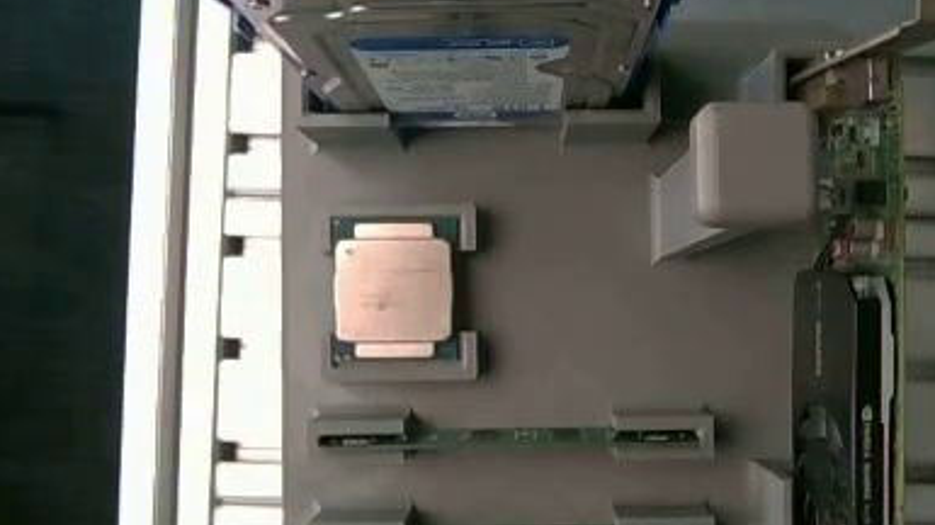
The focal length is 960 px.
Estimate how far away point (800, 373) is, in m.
0.33
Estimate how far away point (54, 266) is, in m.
1.21
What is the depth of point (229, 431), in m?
0.37
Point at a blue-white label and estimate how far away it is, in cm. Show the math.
Position in the image: (472, 76)
Edge pixels: (367, 77), (562, 77)
Size in the image = 562 - 367 = 195 px
Actual size ~ 5.8 cm
Depth = focal length * actual size / size in the image = 960 * 5.8 / 195 = 28.6 cm
